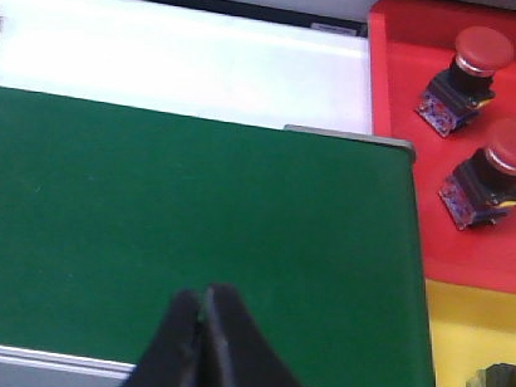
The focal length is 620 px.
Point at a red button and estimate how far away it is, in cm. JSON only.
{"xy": [482, 47], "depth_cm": 40.8}
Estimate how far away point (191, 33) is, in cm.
50.4
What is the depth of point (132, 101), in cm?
45.6
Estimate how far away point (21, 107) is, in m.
0.353
